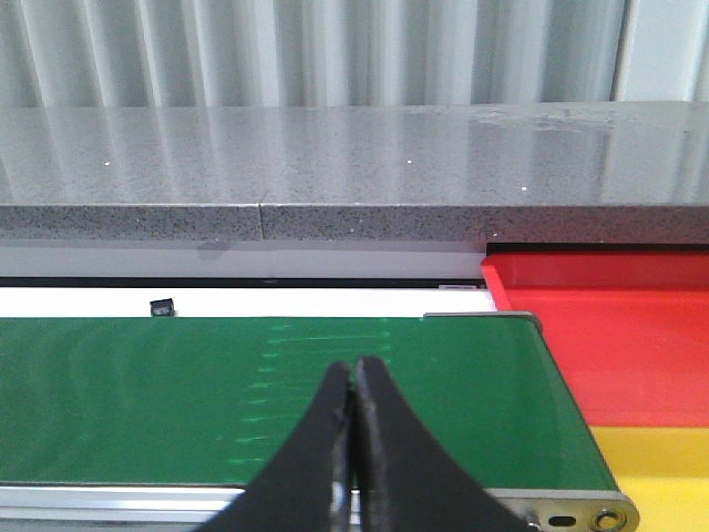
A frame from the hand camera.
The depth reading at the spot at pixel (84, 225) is 54.8 cm.
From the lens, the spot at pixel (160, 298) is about 56.5 cm away.
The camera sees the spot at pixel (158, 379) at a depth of 32.2 cm.
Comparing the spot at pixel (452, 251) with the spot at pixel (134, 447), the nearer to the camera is the spot at pixel (134, 447).
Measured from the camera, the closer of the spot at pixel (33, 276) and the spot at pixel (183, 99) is the spot at pixel (33, 276).
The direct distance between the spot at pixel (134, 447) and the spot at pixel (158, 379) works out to 5.5 cm.
